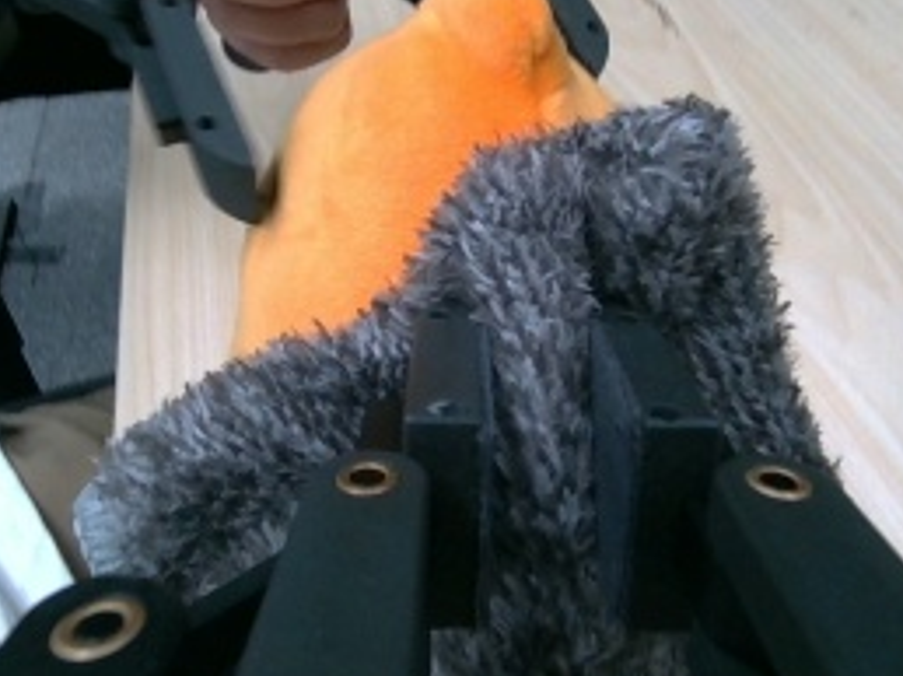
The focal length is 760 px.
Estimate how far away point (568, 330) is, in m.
0.095
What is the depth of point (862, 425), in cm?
22.2
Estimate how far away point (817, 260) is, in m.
0.263
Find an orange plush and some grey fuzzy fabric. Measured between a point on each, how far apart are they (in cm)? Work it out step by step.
Orange plush: pixel (470, 82), depth ≈ 14.9 cm
Grey fuzzy fabric: pixel (596, 215), depth ≈ 10.1 cm
Offset in the image plane ≈ 3.5 cm
Depth offset = 14.9 - 10.1 = 4.8 cm
Total distance = sqrt(offset in the image plane^2 + depth offset^2) = sqrt(3.5^2 + 4.8^2) = 5.9 cm
